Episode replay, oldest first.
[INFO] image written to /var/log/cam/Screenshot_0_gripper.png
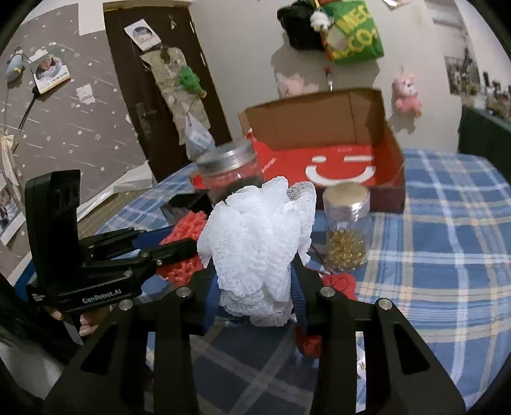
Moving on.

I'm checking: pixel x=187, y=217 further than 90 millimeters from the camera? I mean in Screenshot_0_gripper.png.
Yes
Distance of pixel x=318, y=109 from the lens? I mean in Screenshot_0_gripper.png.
408 millimeters
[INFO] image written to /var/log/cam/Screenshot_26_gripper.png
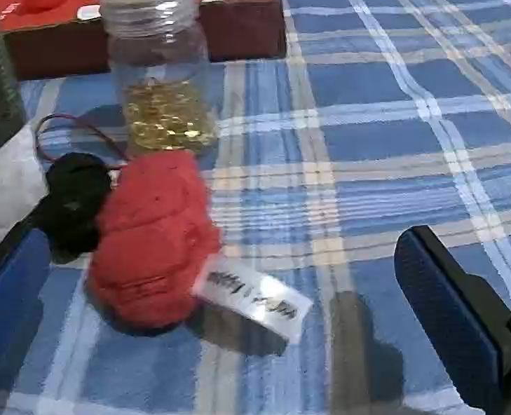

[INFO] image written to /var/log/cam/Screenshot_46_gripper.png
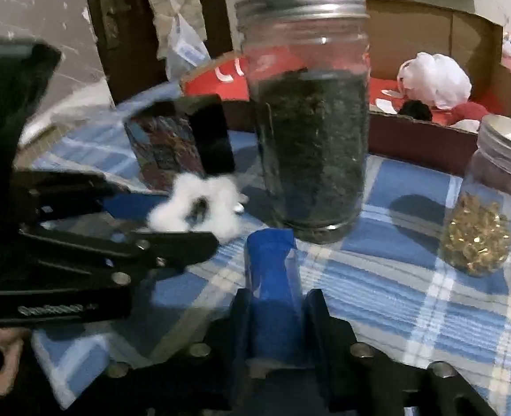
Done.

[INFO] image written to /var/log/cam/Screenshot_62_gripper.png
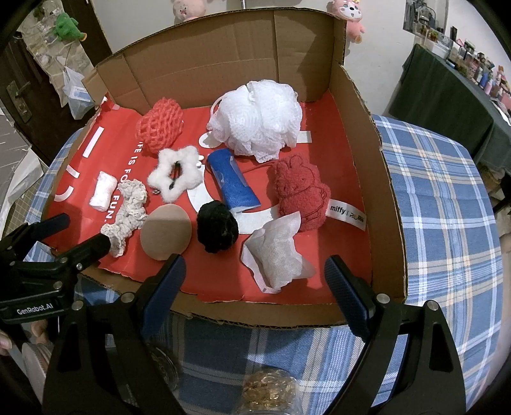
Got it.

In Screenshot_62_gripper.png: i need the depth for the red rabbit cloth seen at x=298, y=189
147 millimeters
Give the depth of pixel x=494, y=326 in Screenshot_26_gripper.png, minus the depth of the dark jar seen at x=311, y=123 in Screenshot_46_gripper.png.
-34 millimeters
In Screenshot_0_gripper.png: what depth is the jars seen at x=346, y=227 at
143 millimeters
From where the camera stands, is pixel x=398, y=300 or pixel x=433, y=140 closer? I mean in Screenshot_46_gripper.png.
Pixel x=398, y=300
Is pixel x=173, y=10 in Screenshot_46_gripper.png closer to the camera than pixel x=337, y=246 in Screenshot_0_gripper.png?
No
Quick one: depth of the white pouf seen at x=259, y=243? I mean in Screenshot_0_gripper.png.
103 millimeters
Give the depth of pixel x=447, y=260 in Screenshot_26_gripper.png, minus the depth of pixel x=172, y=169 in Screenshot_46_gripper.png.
-100 millimeters
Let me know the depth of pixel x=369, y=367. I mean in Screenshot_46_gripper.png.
61 millimeters
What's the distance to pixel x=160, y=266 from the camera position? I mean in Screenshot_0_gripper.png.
138 millimeters
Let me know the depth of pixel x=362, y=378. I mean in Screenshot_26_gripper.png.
119 millimeters
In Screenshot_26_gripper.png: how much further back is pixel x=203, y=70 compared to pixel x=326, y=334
50 millimeters
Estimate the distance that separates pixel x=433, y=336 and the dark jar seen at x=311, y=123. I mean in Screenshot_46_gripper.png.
108 millimeters
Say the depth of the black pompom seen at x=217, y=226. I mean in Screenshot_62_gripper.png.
141 millimeters
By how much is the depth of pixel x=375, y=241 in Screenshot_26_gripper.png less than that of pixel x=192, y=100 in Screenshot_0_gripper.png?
1089 millimeters
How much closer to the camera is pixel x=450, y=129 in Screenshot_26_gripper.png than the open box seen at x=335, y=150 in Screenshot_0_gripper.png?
218 millimeters
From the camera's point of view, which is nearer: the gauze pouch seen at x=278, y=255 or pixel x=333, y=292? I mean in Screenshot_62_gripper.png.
Pixel x=333, y=292
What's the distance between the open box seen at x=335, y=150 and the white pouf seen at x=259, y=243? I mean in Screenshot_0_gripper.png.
390 millimeters
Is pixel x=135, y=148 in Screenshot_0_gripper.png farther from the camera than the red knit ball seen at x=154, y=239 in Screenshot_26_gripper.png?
Yes
